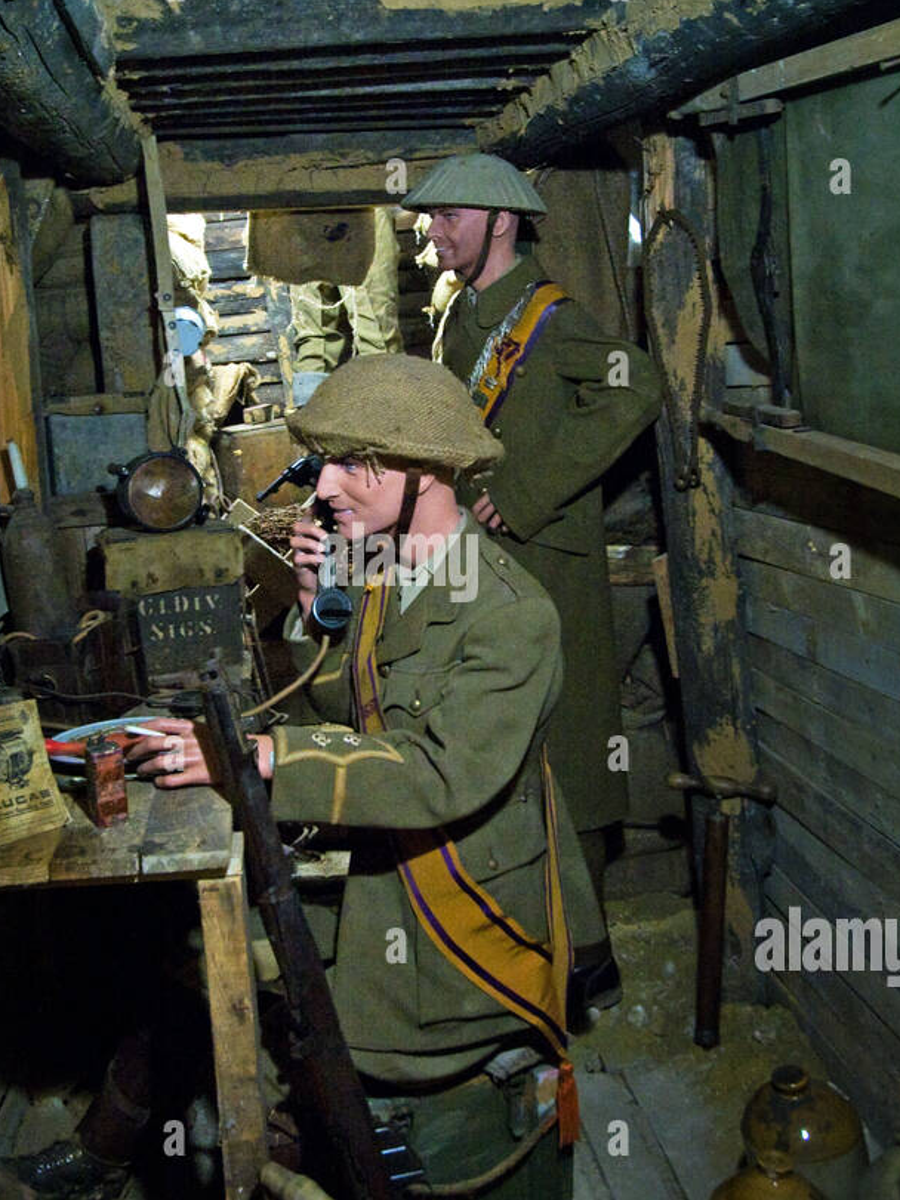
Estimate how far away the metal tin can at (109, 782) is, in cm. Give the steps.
Endpoints: (102, 737), (109, 827)
Real size: about 20.7 cm
Apparent size = sqrt((109 - 102)^2 + (827 - 737)^2) = 90 px
Focal length: about 1320 px
Depth = focal length * real size / apparent size = 1320 * 20.7 / 90 = 303.6 cm
